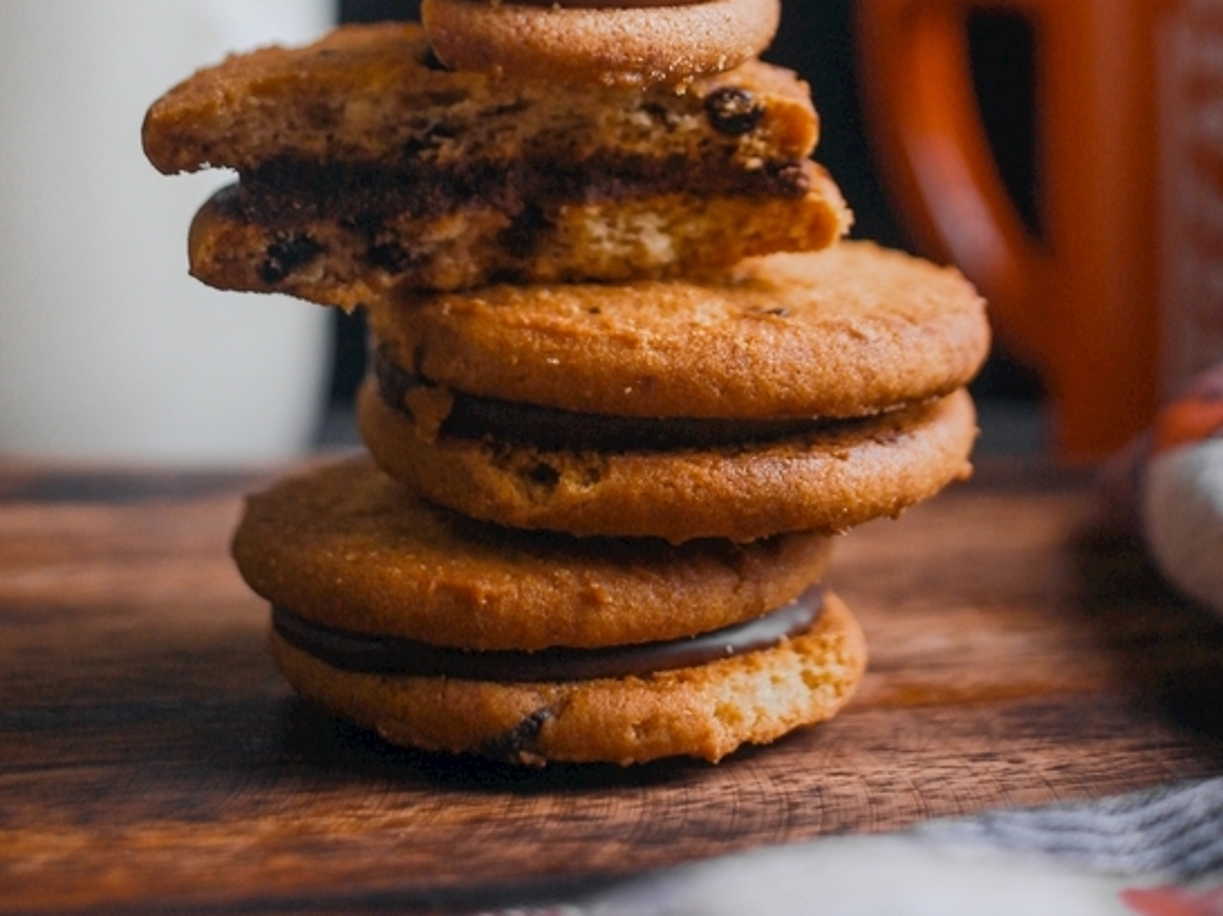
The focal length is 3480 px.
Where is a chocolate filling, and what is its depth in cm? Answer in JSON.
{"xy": [491, 180], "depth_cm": 33.9}
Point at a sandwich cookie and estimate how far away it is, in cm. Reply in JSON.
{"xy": [482, 169], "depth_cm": 33.8}
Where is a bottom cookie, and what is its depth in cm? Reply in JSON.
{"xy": [603, 702], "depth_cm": 32.8}
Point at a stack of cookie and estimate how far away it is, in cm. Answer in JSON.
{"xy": [574, 314], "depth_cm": 33.0}
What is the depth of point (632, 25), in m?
0.320
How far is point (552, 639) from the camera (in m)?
0.327
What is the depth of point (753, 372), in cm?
32.5
